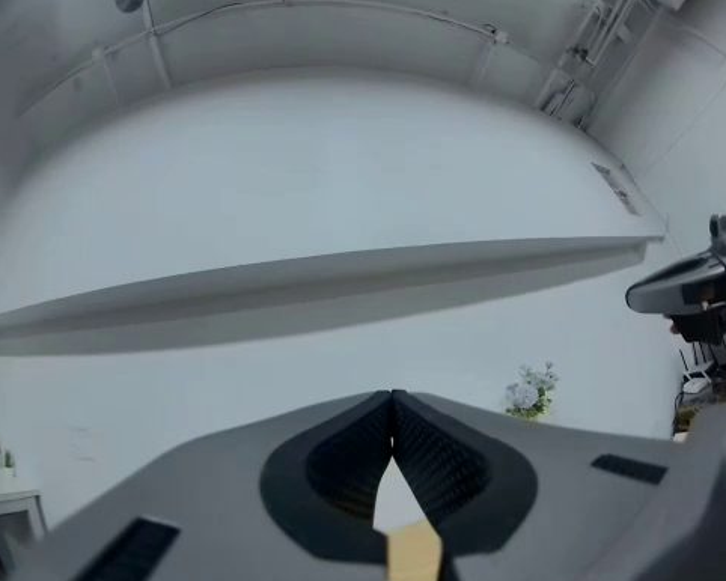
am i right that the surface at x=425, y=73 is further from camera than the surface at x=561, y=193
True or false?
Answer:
true
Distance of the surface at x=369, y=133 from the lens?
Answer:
827 mm
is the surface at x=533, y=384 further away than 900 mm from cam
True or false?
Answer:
false
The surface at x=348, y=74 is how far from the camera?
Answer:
1142 mm
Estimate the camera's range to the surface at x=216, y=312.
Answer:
644 mm
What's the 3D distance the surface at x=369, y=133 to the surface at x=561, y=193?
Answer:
988 mm
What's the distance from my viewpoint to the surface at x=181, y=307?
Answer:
634 mm
